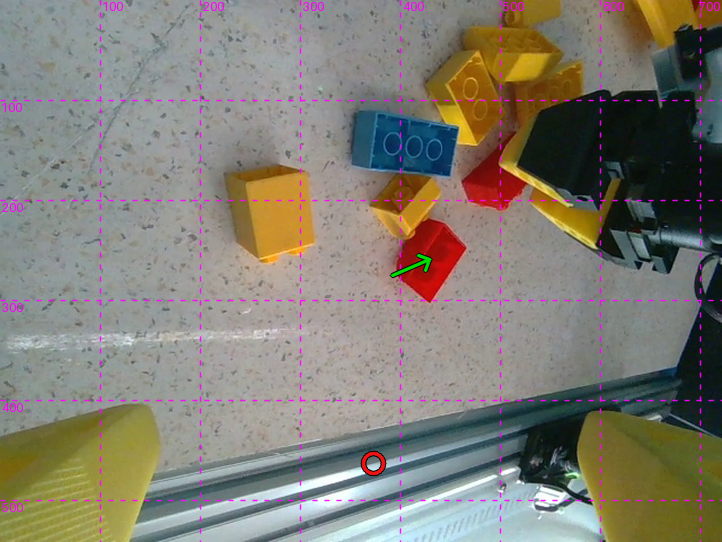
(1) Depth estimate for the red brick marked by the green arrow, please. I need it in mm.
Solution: 294 millimeters
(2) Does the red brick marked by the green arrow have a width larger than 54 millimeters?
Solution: No
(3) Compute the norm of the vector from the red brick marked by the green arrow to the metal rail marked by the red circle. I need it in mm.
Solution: 180 millimeters
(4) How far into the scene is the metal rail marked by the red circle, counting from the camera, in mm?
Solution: 357 millimeters
